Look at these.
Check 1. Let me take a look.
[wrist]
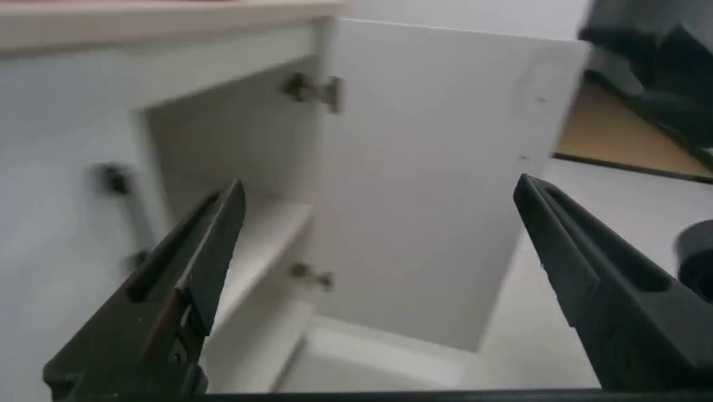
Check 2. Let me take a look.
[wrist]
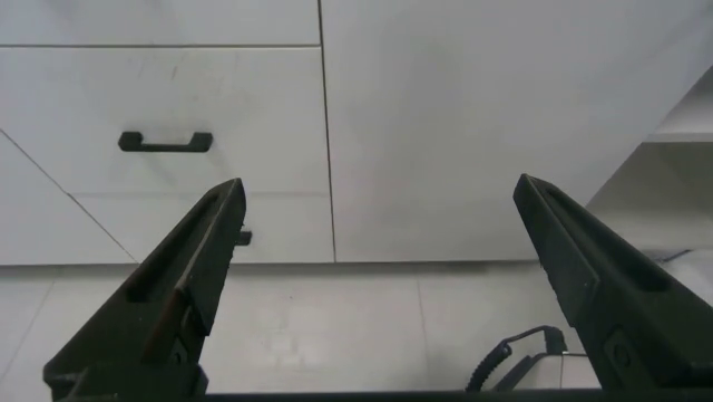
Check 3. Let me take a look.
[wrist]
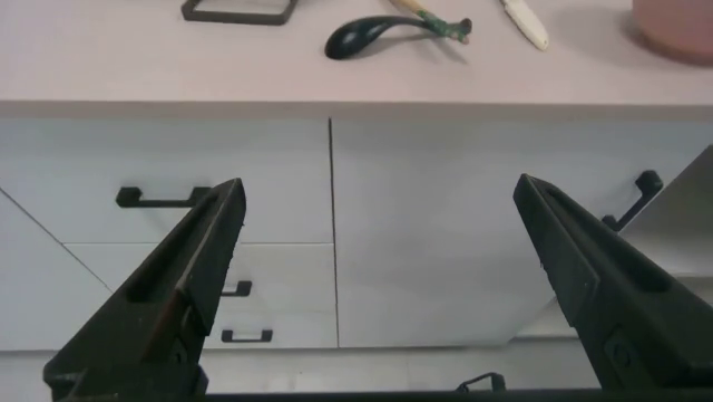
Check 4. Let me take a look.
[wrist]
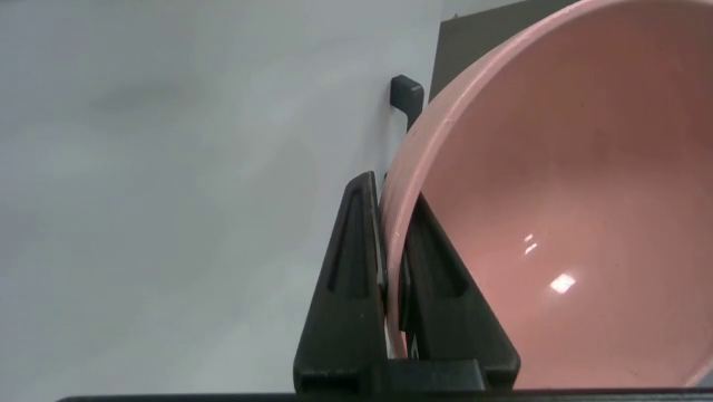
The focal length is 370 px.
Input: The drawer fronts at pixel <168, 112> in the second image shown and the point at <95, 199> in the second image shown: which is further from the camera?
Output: the point at <95, 199> in the second image shown
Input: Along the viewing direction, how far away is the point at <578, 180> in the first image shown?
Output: 175.1 cm
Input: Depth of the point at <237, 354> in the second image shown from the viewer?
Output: 68.4 cm
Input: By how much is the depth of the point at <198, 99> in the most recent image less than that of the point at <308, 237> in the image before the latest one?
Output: 32.0 cm
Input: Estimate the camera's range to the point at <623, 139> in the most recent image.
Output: 14.1 cm
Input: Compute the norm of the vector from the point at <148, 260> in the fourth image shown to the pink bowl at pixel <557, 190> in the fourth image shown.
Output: 21.4 cm
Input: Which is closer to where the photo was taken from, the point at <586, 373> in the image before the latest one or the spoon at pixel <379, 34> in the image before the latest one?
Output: the spoon at pixel <379, 34> in the image before the latest one
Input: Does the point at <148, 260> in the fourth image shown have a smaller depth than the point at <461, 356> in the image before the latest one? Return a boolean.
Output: true
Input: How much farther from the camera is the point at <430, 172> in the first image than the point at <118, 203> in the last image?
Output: 47.6 cm
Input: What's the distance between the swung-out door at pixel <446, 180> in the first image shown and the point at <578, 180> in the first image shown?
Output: 143.4 cm
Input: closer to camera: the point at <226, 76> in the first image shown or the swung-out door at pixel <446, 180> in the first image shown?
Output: the point at <226, 76> in the first image shown
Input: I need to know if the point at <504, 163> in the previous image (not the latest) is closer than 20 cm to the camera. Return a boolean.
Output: false
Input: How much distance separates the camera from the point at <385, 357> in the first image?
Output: 87.9 cm
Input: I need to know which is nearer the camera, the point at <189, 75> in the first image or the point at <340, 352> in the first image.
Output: the point at <189, 75> in the first image
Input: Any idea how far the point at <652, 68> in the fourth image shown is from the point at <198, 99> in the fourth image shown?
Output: 18.3 cm
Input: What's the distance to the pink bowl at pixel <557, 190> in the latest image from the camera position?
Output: 15.2 cm
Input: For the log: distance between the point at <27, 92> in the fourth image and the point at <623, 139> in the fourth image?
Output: 22.7 cm
